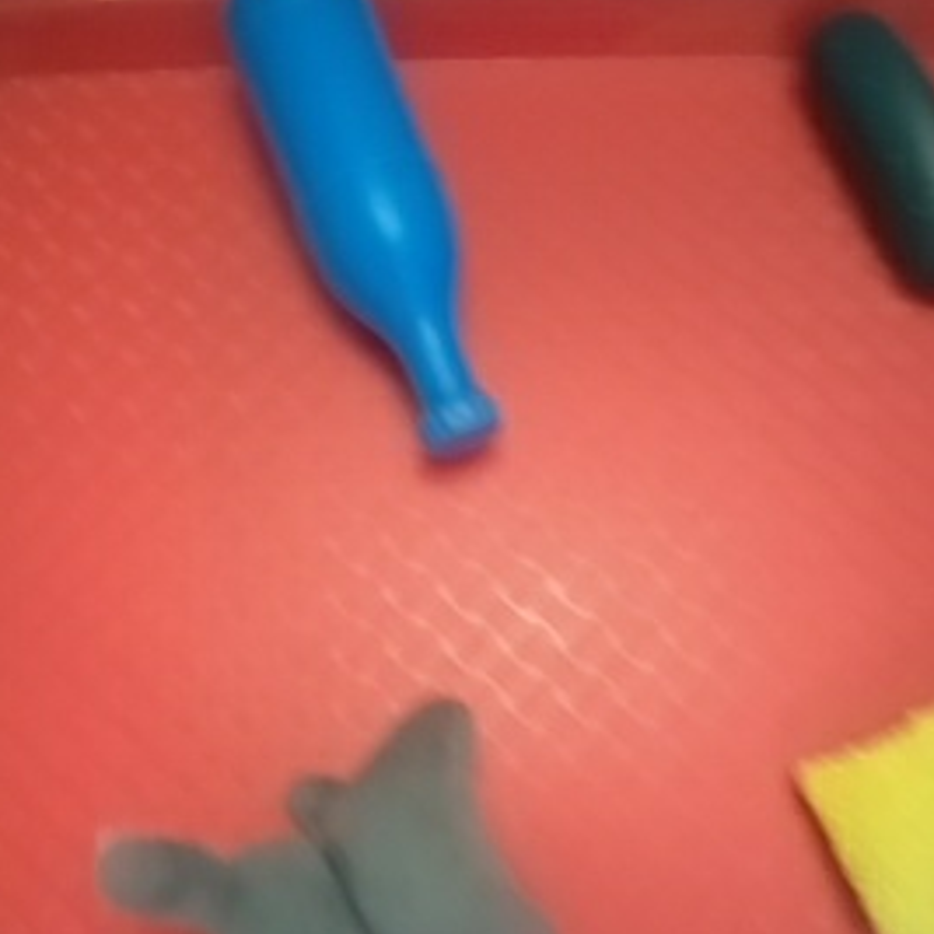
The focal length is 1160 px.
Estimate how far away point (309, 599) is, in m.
0.244
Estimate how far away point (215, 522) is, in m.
0.245
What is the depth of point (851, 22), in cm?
26.1
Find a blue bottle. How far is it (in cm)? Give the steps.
Position in the image: (355, 162)
Edge pixels: (303, 230), (438, 180)
Apparent size = √((438 − 303)² + (230 − 180)²) = 144 px
Actual size ≈ 3.0 cm
Distance = focal length × actual size / apparent size = 1160 × 3.0 / 144 = 24.2 cm
